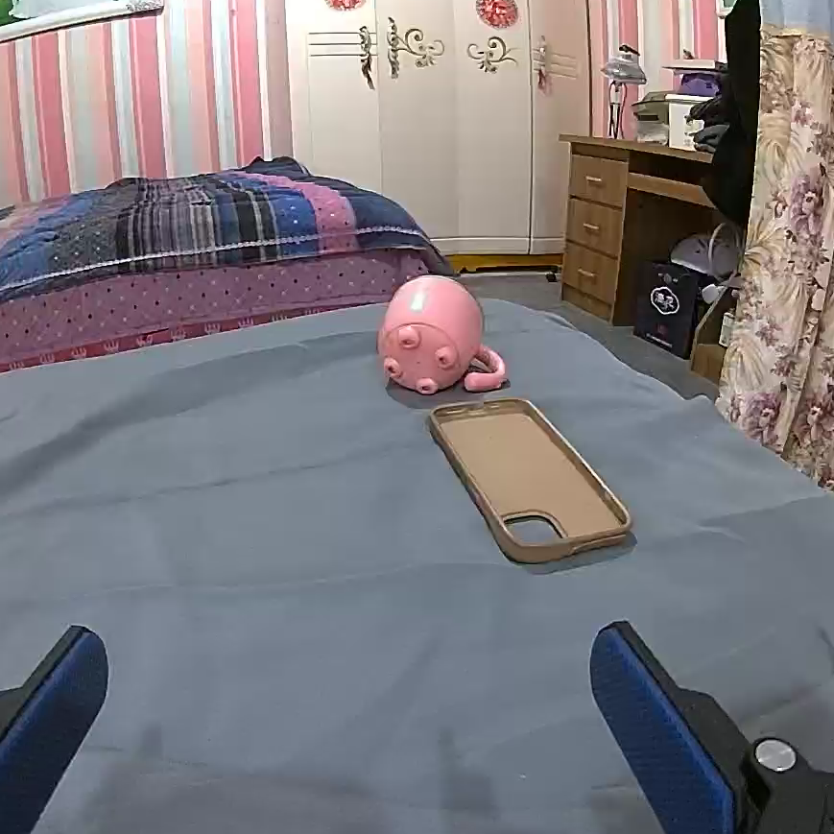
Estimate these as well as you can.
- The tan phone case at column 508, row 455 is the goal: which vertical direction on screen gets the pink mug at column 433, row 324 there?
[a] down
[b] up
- a
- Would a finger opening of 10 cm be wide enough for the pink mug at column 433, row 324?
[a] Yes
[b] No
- a
